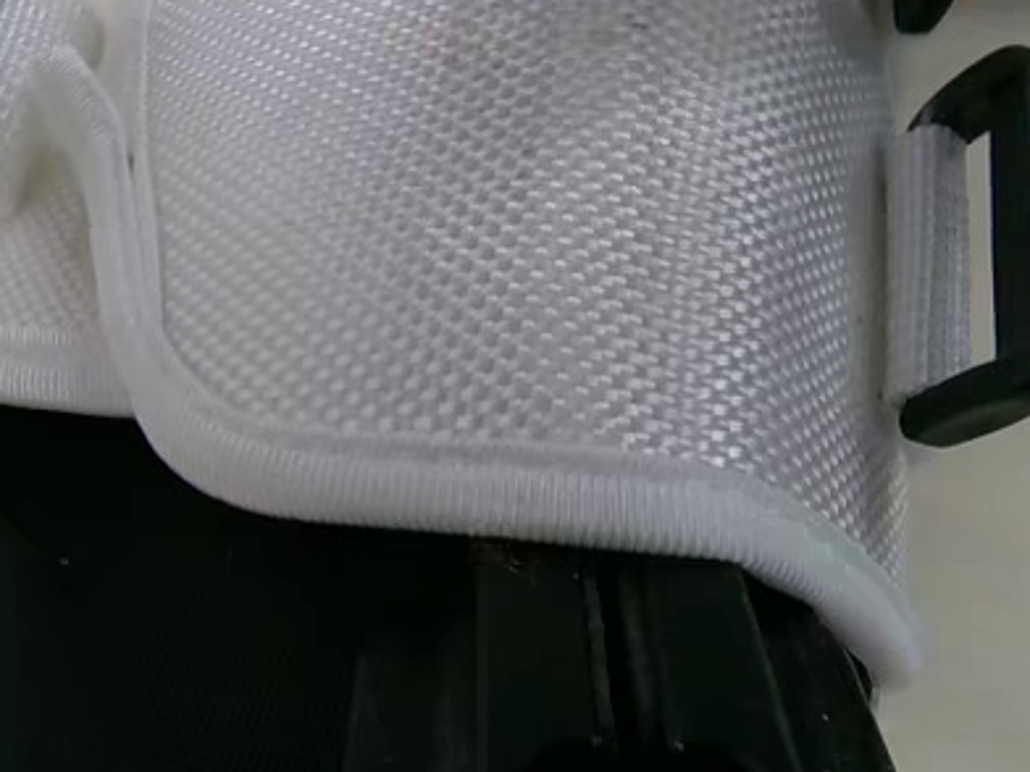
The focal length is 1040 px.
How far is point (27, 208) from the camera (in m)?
0.101
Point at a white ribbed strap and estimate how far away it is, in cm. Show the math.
Pixel: (926, 164)
Edge pixels: (928, 127), (928, 387)
Span in the image = 387 - 127 = 260 px
True span ≈ 2.3 cm
Depth = focal length * true span / span in the image = 1040 * 2.3 / 260 = 9.2 cm
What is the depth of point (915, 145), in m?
0.092
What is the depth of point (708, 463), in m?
0.069
